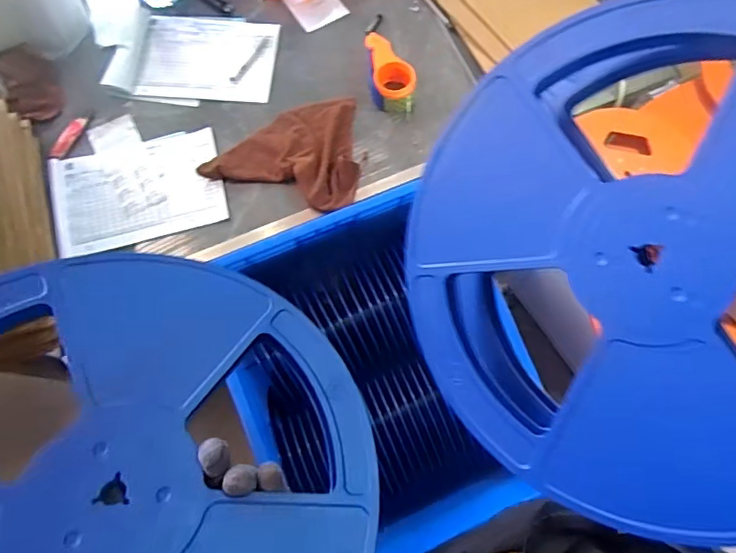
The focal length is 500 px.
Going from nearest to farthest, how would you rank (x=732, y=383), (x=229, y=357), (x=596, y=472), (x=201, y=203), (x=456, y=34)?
(x=732, y=383)
(x=596, y=472)
(x=229, y=357)
(x=201, y=203)
(x=456, y=34)

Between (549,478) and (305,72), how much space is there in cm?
94.4

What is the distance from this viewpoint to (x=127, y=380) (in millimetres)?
350

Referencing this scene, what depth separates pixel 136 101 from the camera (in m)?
1.017

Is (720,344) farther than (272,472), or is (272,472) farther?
(272,472)

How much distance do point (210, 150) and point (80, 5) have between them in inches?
16.44

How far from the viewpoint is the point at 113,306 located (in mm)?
363

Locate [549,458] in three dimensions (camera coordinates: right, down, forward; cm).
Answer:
(11.8, 11.7, 32.7)

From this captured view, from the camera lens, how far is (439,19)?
3.472 feet

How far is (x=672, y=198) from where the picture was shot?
0.929 feet

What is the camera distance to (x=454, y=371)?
1.176ft

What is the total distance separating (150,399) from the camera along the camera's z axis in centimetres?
34.8

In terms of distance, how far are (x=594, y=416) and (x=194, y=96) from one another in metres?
0.971

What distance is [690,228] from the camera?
0.919 ft

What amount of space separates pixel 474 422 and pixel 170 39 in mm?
1018

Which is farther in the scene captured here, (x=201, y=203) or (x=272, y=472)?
(x=201, y=203)

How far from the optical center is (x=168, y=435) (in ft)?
1.127

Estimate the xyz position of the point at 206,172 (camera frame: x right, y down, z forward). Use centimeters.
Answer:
(-29.7, -19.5, 95.3)

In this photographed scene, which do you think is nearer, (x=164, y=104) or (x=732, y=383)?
(x=732, y=383)

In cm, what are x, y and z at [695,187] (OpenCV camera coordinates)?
(19.2, -5.2, 27.9)

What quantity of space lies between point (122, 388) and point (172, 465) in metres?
0.060

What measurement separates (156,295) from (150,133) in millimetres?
741

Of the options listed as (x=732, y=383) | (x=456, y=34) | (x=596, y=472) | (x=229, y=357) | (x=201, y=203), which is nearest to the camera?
(x=732, y=383)
